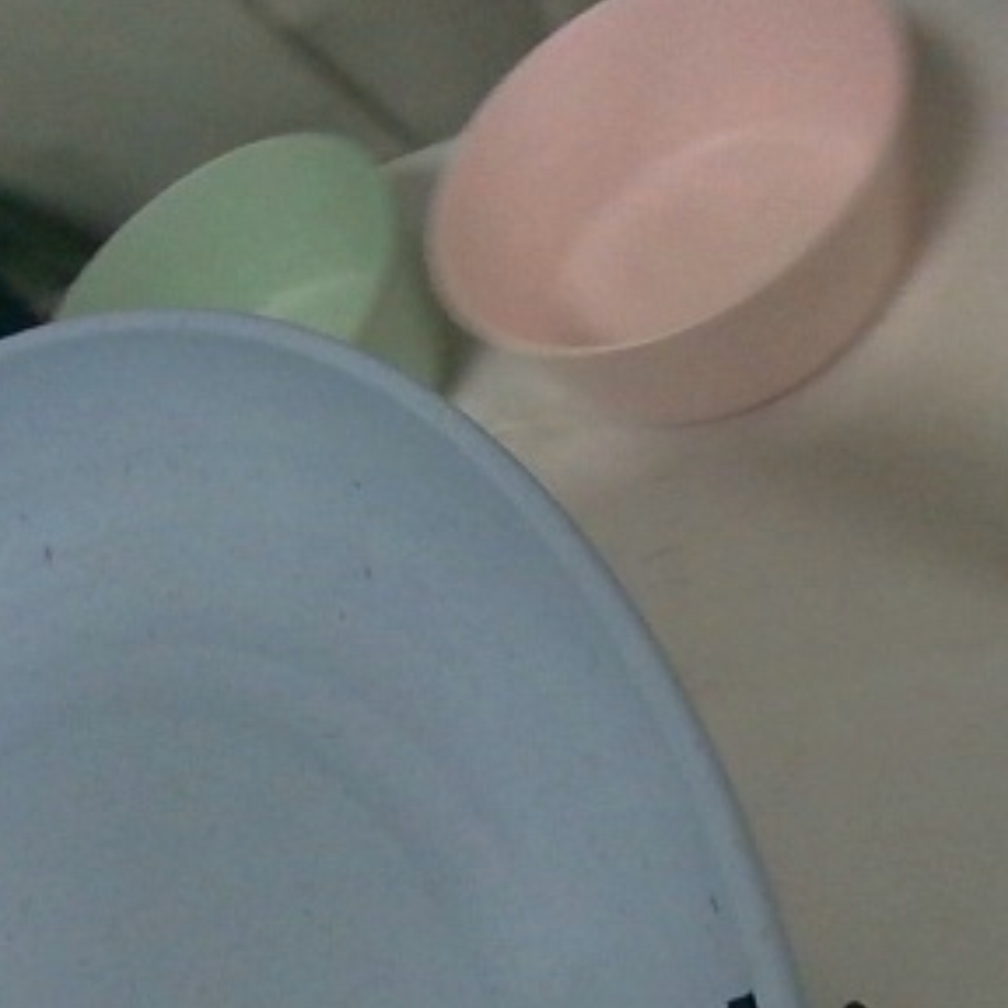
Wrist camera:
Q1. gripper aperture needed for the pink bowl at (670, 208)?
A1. roughly 113 mm

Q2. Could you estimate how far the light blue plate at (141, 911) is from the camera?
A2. roughly 153 mm

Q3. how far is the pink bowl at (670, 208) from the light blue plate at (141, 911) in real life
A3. roughly 276 mm

